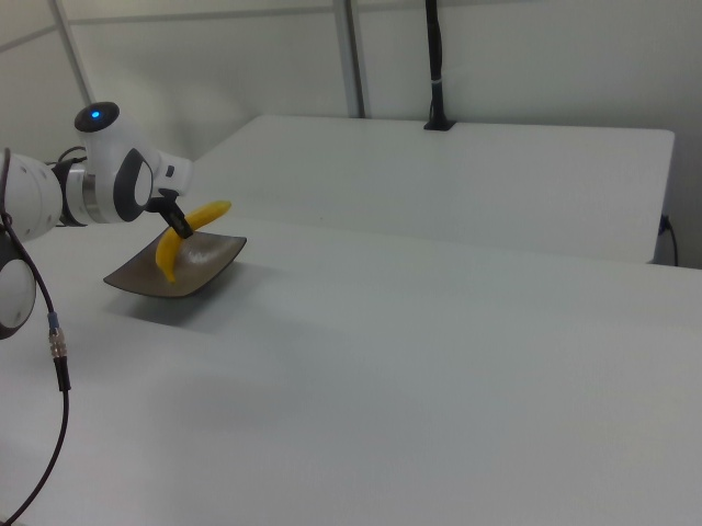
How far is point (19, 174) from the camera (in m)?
0.74
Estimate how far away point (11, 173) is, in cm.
73.5
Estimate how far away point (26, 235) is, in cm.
77.1
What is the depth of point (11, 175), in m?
0.73
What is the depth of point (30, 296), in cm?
66.6
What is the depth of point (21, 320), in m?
0.66
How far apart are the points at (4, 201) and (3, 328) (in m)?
0.15
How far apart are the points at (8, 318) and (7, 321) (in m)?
0.004
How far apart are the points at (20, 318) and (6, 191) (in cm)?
15.1
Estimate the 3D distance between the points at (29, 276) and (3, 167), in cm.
14.8
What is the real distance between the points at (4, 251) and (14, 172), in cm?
13.4
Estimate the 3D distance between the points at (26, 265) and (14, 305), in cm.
4.8
